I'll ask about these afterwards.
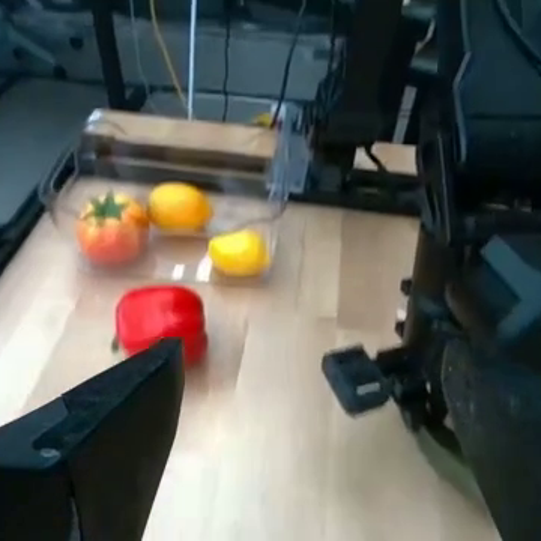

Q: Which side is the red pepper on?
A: left
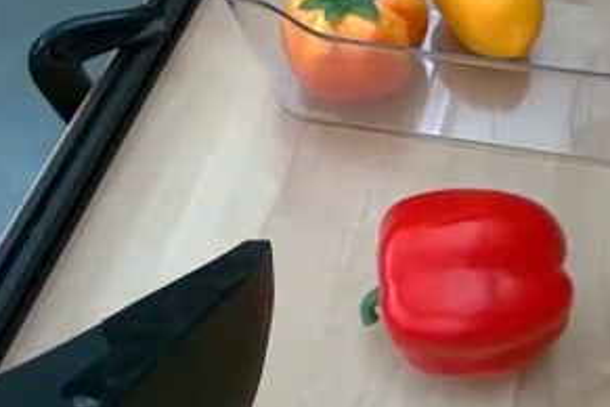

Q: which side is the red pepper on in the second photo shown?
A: right
